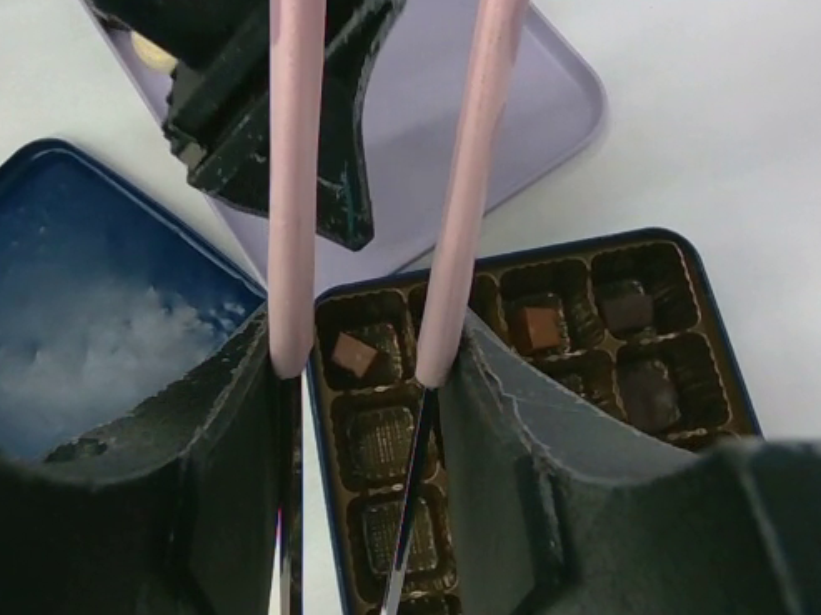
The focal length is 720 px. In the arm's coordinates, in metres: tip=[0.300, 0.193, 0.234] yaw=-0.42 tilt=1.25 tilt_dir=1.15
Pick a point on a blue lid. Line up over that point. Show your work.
Blue lid: pixel (64, 299)
Spot straight below the gripper: (373, 415)
Error right in the picture ≈ -0.167 m
Error up in the picture ≈ 0.065 m
Picture right, in the arm's axes = (cos(yaw), sin(yaw)) = (cos(-0.42), sin(-0.42)) = (0.913, -0.408)
Picture up, in the arm's axes = (-sin(yaw), cos(yaw)) = (0.408, 0.913)
Move = error right * picture right + error up * picture up = -0.167 * (0.913, -0.408) + 0.065 * (0.408, 0.913) = (-0.126, 0.127) m
Target = tip + move = (0.300, 0.193) + (-0.126, 0.127) = (0.174, 0.320) m
Distance to move = sqrt((-0.126)^2 + 0.127^2) = 0.179 m
Lined up before the move (within 0.02 m)? 0.179 >= 0.02, so no
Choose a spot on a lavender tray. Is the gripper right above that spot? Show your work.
Lavender tray: pixel (553, 119)
Spot straight below the gripper: (373, 415)
Error right in the picture ≈ 0.103 m
Error up in the picture ≈ 0.169 m
Picture right, in the arm's axes = (cos(yaw), sin(yaw)) = (cos(-0.42), sin(-0.42)) = (0.913, -0.408)
Picture up, in the arm's axes = (-sin(yaw), cos(yaw)) = (0.408, 0.913)
Move = error right * picture right + error up * picture up = 0.103 * (0.913, -0.408) + 0.169 * (0.408, 0.913) = (0.163, 0.112) m
Target = tip + move = (0.300, 0.193) + (0.163, 0.112) = (0.463, 0.305) m
Distance to move = sqrt(0.163^2 + 0.112^2) = 0.198 m
Lined up (within 0.02 m)? 0.198 >= 0.02, so no
